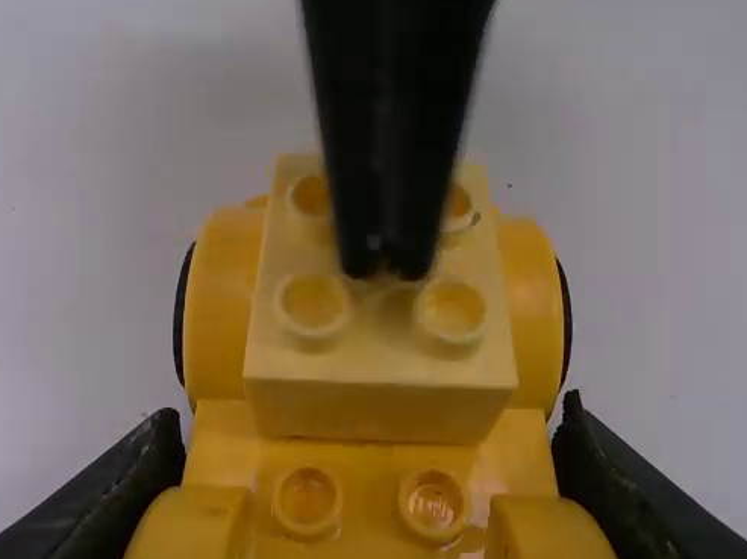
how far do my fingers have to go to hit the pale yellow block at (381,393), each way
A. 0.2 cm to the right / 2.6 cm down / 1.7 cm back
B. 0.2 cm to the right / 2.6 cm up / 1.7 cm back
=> B
